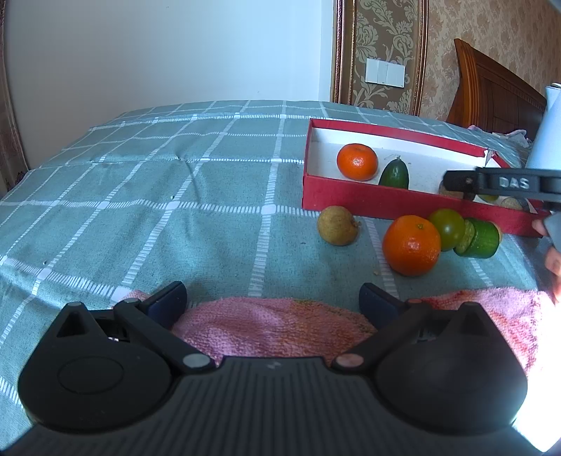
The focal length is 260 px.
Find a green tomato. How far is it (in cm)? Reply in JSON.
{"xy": [450, 228], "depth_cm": 17.0}
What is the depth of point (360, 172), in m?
0.255
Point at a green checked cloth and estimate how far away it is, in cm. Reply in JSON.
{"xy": [175, 218], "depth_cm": 21.7}
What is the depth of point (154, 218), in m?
0.218
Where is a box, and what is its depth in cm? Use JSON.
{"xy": [353, 201], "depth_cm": 21.1}
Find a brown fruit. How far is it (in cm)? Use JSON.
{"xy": [337, 225], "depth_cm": 18.0}
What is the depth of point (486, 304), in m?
0.112
